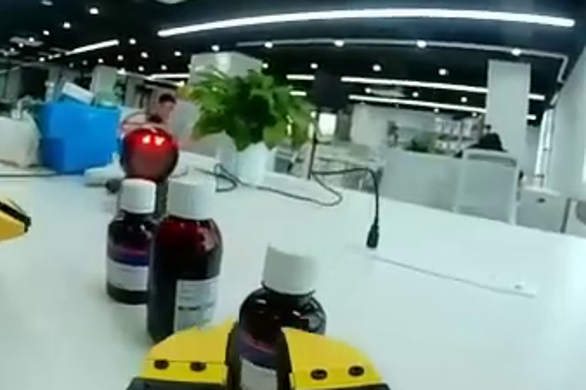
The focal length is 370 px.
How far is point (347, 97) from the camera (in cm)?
525.1
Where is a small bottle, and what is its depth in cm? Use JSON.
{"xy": [285, 302], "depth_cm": 16.9}
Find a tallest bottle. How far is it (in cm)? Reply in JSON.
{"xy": [186, 260], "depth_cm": 21.2}
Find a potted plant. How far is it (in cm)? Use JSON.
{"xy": [255, 111], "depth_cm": 93.7}
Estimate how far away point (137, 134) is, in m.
0.51
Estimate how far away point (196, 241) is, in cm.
21.5
